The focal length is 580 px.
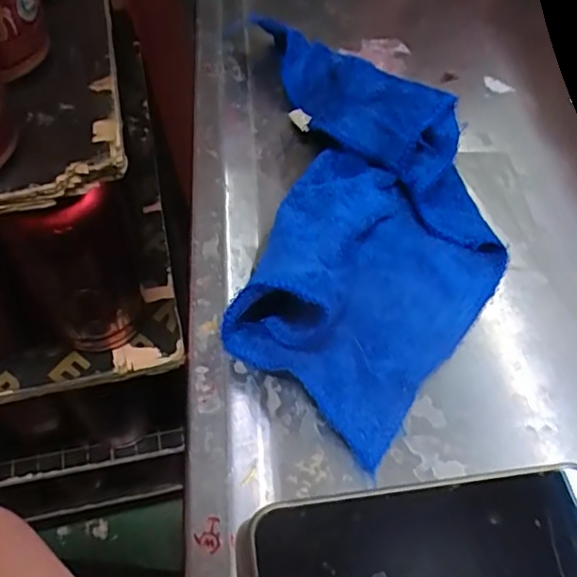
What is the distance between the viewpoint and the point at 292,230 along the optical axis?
310mm

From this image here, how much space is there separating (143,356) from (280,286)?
24.9 cm

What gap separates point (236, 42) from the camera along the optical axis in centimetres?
44.5

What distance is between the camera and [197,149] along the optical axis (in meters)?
0.364

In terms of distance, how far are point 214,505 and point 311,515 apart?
4.1cm

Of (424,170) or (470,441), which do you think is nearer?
(470,441)

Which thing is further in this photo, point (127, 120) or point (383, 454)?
point (127, 120)

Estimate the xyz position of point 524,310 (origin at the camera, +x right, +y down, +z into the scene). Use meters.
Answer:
(0.132, 0.012, 0.321)

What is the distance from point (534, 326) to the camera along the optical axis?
1.035 feet

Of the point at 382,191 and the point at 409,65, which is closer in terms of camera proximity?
the point at 382,191

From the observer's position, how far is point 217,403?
0.270 metres

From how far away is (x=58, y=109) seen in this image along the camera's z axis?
0.328 meters

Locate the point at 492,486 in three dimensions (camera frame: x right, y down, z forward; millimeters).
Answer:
(89, 86, 251)

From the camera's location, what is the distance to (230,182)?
356mm

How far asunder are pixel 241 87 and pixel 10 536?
1.063 feet

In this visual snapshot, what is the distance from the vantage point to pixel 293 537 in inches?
9.19

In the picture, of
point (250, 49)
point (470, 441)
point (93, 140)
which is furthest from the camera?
point (250, 49)

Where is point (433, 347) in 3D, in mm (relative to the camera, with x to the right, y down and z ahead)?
(75, 31, 299)

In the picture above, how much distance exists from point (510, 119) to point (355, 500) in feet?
1.031

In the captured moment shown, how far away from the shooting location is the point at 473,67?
0.454m

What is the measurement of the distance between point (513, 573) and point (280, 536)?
9.4 cm

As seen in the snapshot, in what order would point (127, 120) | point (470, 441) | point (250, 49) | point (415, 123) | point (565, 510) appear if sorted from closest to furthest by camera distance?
point (565, 510) < point (470, 441) < point (415, 123) < point (250, 49) < point (127, 120)

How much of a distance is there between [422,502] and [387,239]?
0.493ft
